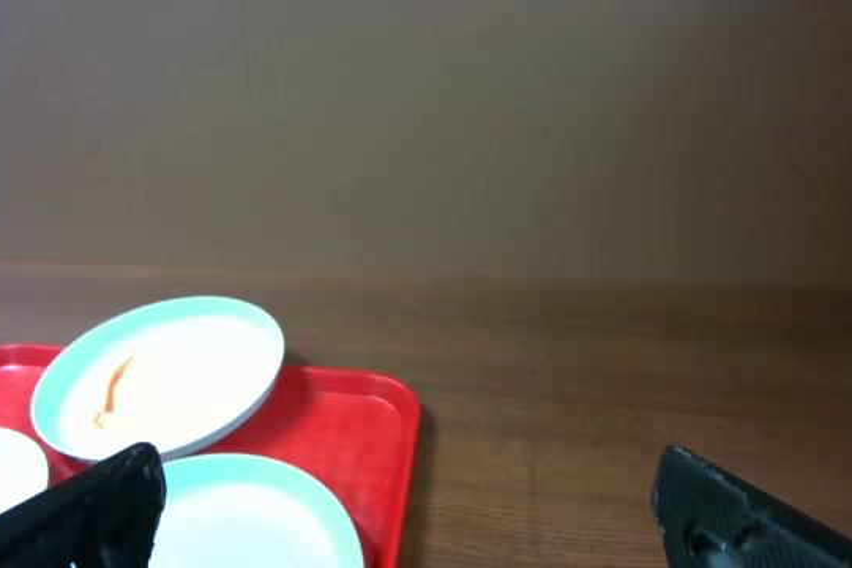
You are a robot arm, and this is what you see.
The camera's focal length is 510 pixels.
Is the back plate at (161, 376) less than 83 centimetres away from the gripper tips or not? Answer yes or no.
yes

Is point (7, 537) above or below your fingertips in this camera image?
below

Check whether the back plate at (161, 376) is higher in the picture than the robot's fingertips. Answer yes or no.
yes

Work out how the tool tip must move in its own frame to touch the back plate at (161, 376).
left by 20.3 centimetres / down by 17.1 centimetres / forward by 27.2 centimetres

